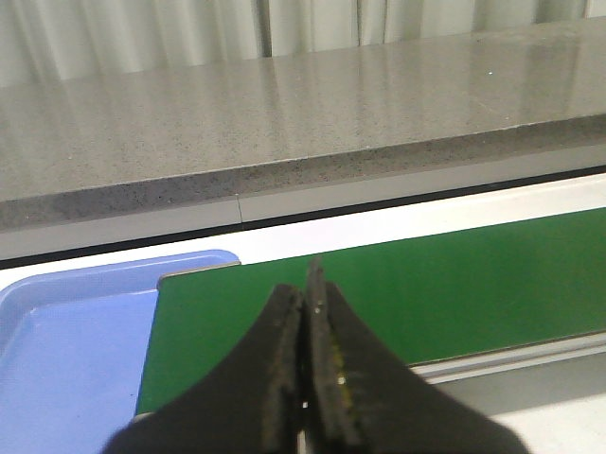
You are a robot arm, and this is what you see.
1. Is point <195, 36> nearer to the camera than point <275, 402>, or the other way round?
point <275, 402>
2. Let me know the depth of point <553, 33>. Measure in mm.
1080
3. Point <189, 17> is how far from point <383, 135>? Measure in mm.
685
